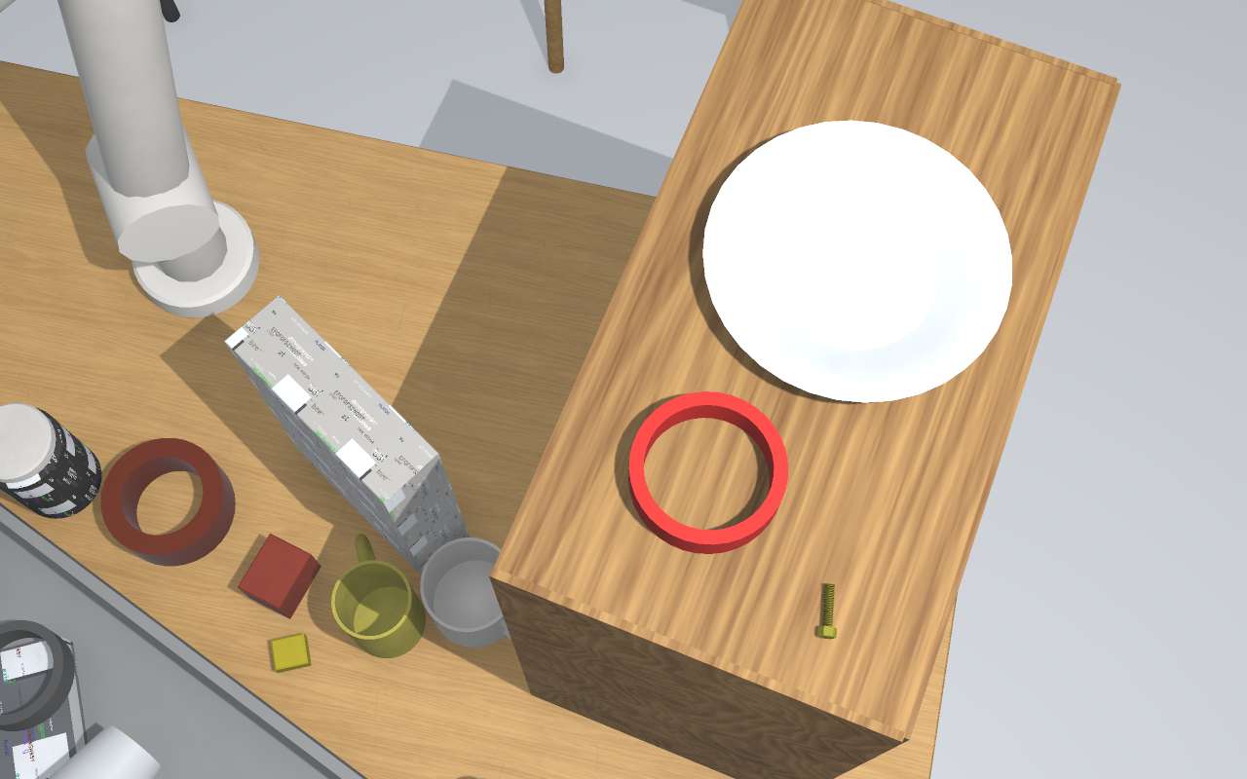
Judging by the image, how wide do you think the roll of tape at (723, 412) is in millimetres?
about 92 mm
In terms of depth, which comes first from the camera: the bolt or the block at (290, 652)?
the bolt
What's the spatial distance between the roll of tape at (723, 412) and the block at (290, 652) in millimetres?
about 631 mm
